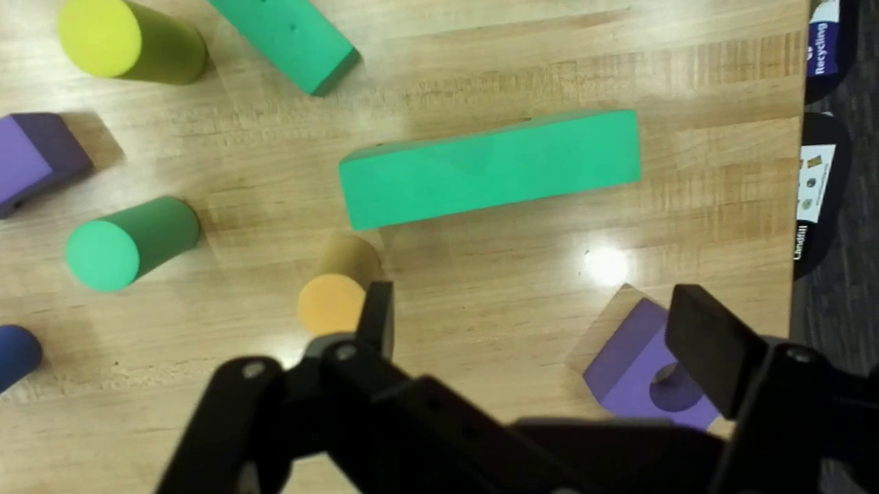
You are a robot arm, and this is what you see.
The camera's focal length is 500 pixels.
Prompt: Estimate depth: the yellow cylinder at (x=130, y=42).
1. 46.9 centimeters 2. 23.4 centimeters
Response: 2

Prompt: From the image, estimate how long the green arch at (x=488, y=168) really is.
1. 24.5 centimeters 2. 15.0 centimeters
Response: 2

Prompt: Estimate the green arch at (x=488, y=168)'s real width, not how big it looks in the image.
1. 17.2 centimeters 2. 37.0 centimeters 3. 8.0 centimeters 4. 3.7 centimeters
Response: 4

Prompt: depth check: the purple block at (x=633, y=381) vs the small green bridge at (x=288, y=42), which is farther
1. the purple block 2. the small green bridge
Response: 1

